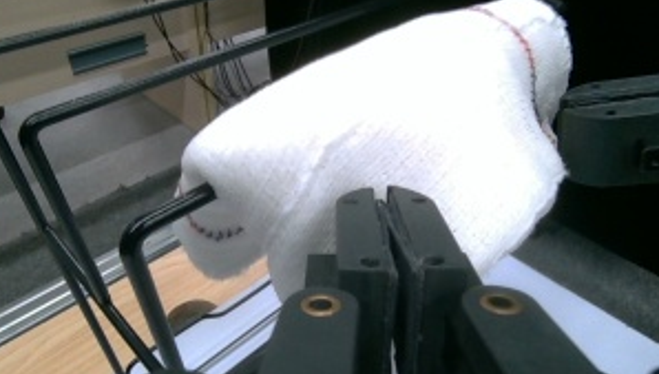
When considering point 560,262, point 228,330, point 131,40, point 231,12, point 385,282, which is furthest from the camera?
point 231,12

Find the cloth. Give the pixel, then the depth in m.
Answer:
(392,102), 0.130 m

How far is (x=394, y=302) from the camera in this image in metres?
0.08

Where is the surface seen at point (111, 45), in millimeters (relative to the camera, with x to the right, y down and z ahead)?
(-586, -380, 1299)

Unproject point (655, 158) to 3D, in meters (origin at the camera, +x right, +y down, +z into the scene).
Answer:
(0.087, -0.008, 0.127)

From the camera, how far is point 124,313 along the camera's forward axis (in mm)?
395

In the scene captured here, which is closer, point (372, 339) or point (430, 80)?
point (372, 339)

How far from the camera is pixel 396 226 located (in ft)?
0.29

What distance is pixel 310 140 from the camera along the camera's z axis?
123 mm

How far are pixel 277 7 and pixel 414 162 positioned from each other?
1.31m

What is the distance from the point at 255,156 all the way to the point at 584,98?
104mm

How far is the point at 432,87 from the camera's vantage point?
134 mm

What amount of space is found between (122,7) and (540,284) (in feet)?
4.09

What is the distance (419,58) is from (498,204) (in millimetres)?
47

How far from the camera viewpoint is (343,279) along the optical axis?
0.07 meters

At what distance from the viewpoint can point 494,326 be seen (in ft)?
0.20

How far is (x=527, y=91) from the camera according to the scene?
145mm

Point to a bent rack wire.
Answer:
(144, 224)

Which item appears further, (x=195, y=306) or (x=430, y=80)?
(x=195, y=306)
